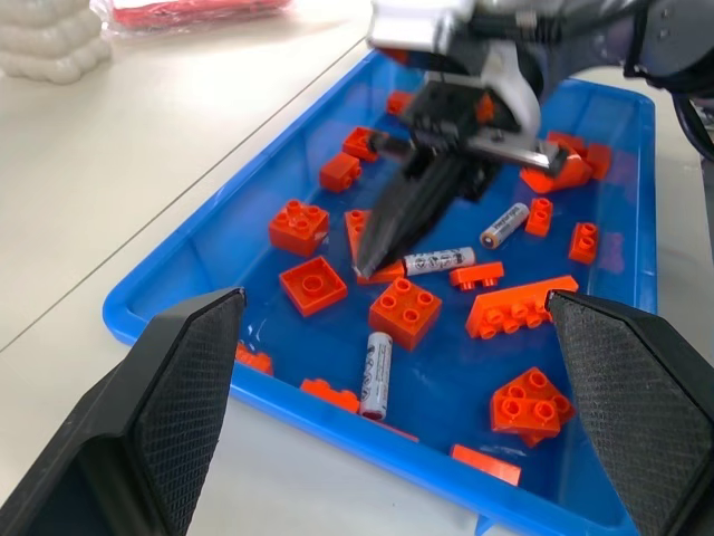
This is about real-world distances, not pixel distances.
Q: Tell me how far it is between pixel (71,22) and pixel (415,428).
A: About 49.0 centimetres.
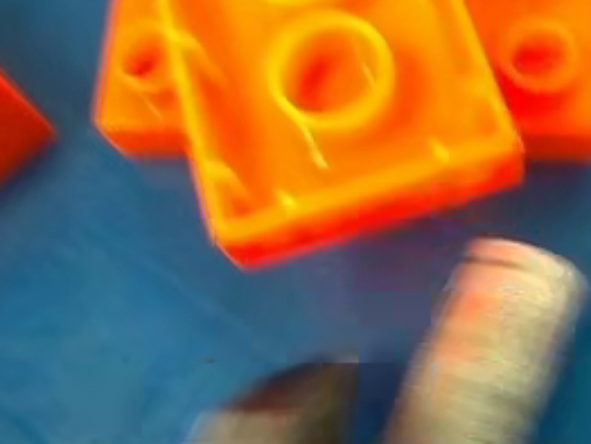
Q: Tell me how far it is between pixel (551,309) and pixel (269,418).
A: About 3.6 centimetres.
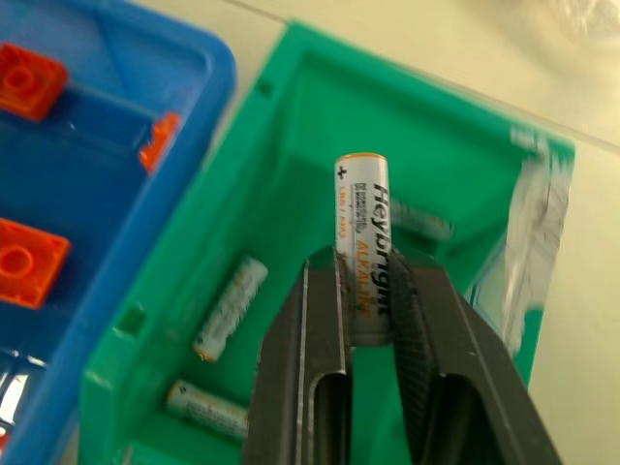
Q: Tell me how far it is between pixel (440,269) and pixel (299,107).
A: About 10.3 centimetres.
